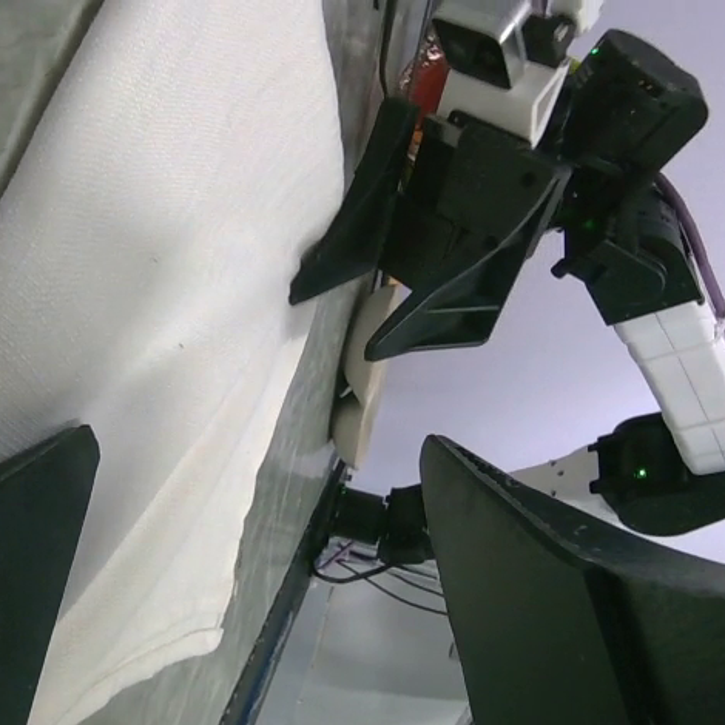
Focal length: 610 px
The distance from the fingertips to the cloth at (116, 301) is 5.1 cm.
